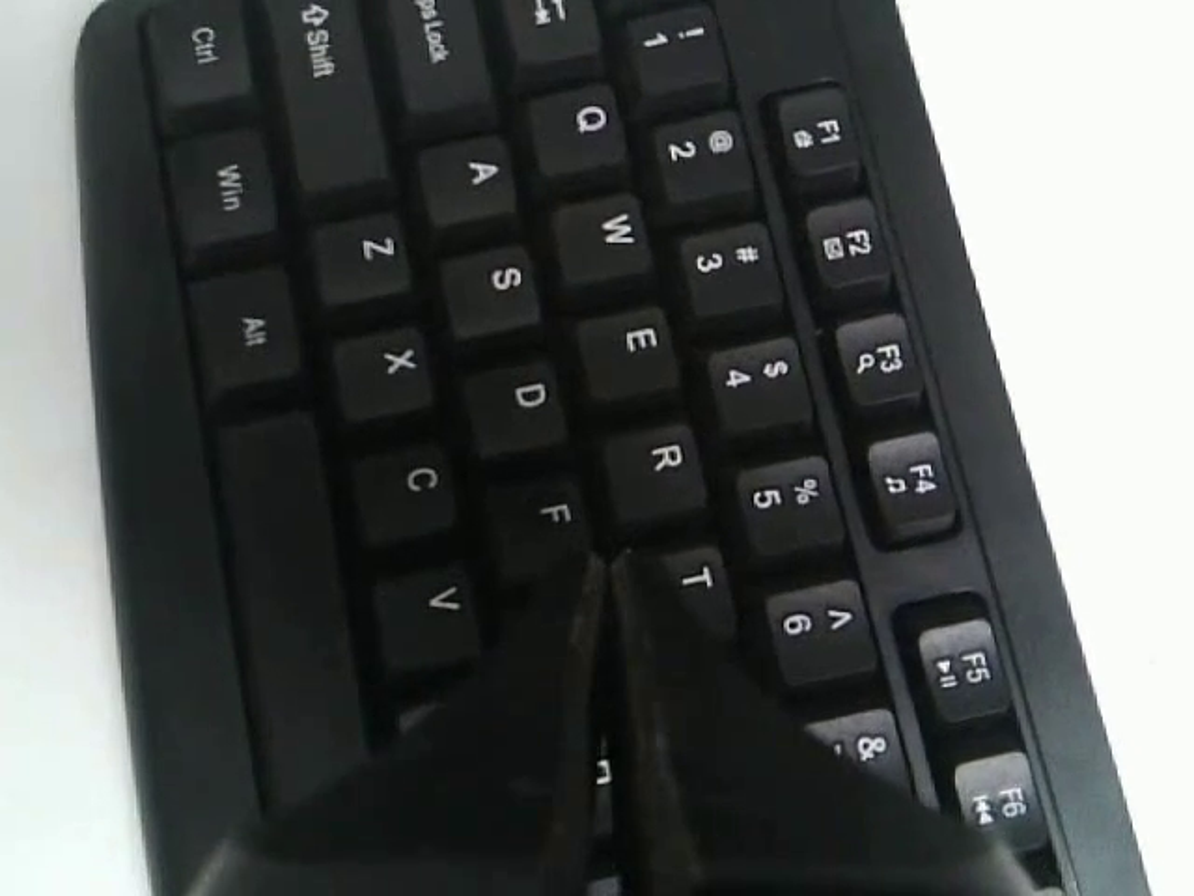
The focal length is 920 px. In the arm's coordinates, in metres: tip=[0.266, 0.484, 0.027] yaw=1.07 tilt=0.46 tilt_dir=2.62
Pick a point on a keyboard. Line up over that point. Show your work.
Keyboard: pixel (474, 290)
Where the gripper would land: (601, 648)
Gap right in the image ≈ -0.022 m
Gap up in the image ≈ 0.054 m
Image right, in the arm's axes = (cos(yaw), sin(yaw)) = (cos(1.07), sin(1.07)) = (0.480, 0.877)
Image up, in the arm's axes = (-sin(yaw), cos(yaw)) = (-0.877, 0.480)
Move = gap right * image right + gap up * image up = -0.022 * (0.480, 0.877) + 0.054 * (-0.877, 0.480) = (-0.058, 0.007) m
Goal = tip + move = (0.266, 0.484) + (-0.058, 0.007) = (0.208, 0.491) m
Distance to move = sqrt((-0.058)^2 + 0.007^2) = 0.058 m
Lined up before the move (within 0.02 m)? 0.058 >= 0.02, so no
